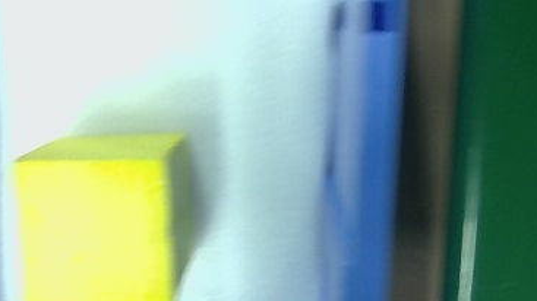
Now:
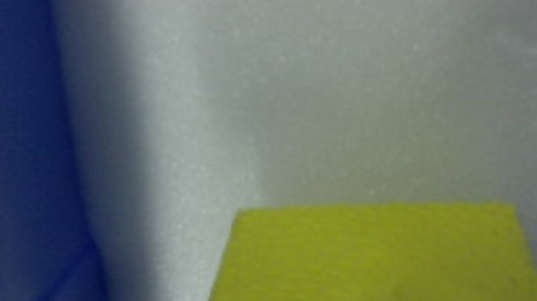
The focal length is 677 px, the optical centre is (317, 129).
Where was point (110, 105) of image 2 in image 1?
out of view
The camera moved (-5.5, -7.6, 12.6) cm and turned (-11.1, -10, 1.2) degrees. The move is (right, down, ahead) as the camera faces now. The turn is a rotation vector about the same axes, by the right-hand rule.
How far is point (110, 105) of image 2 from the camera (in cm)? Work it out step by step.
Match in image 1: out of view, so can't triangulate
Depth ≈ 18.0 cm
